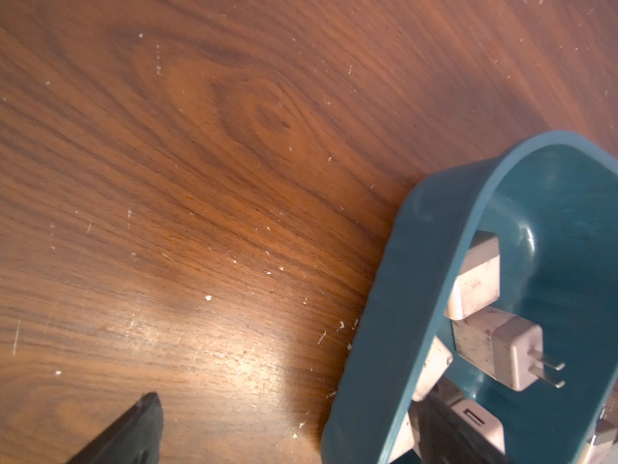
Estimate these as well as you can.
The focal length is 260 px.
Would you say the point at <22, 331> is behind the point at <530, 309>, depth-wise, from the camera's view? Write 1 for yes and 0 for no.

0

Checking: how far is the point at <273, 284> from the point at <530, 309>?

~20.5 centimetres

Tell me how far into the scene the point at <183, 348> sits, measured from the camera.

~14.1 centimetres

